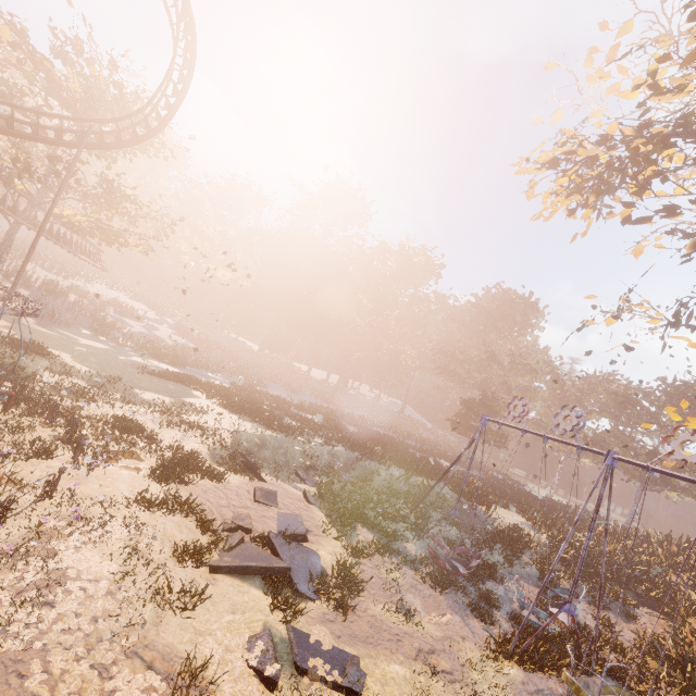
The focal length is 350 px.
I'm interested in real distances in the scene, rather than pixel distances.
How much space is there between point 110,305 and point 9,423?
34.9 meters

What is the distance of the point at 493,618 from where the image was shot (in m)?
11.5

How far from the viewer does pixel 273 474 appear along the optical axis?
54.9 feet

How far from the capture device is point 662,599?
16.2 metres

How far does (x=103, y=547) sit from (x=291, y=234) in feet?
194

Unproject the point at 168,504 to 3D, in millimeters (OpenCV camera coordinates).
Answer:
(-5026, 4358, 9719)

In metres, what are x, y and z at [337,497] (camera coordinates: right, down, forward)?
(-0.48, 7.00, 16.30)

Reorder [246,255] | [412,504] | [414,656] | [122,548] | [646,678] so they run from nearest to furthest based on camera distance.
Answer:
[122,548], [414,656], [646,678], [412,504], [246,255]

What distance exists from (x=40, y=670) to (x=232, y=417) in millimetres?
16694

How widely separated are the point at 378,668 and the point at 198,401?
18.6 metres

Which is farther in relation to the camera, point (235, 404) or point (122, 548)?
point (235, 404)

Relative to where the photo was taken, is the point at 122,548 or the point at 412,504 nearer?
the point at 122,548

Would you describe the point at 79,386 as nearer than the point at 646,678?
No

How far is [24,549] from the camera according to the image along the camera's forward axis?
647 centimetres

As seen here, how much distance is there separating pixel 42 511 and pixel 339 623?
7188mm

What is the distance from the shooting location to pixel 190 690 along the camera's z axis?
547 centimetres

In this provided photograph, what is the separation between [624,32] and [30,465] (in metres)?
27.1

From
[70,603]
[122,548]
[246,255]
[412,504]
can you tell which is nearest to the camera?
[70,603]

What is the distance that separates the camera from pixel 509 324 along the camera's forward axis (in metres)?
53.1

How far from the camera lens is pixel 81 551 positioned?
689 cm

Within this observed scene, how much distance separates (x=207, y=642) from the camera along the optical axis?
251 inches

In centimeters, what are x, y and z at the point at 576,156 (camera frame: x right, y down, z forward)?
(1313, -1101, 1995)

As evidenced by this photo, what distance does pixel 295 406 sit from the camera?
37250 mm
